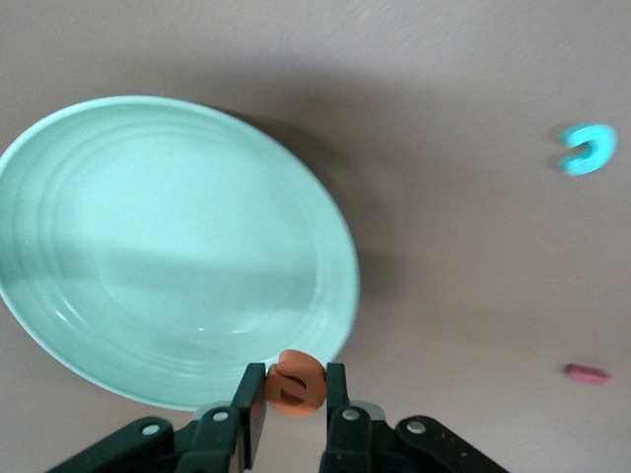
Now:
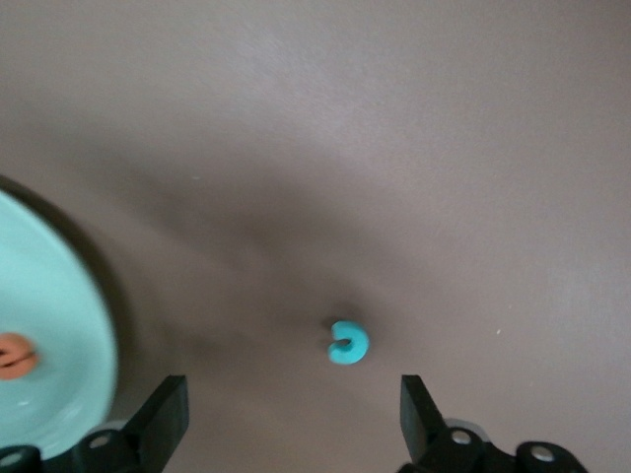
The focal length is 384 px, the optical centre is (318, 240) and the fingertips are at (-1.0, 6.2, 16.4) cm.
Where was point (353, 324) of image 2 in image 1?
[590, 123]
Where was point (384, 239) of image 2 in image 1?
out of view
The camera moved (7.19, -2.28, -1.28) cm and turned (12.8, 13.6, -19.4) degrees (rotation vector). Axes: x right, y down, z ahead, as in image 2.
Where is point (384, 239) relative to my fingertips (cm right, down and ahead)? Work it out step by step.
In image 1: out of view, so can't triangulate
Depth by eye ≈ 21.8 cm
Right of the camera = (x − centre x) × depth ÷ focal length = (384 − 318) × 21.8 ÷ 384 = 3.7 cm
Down from the camera = (y − centre y) × depth ÷ focal length = (239 − 240) × 21.8 ÷ 384 = -0.1 cm
Offset = (right, down, depth) − fingertips = (3.7, -0.1, 21.8) − (-1.0, 6.2, 16.4) = (4.7, -6.3, 5.4) cm
Between the fingers? no
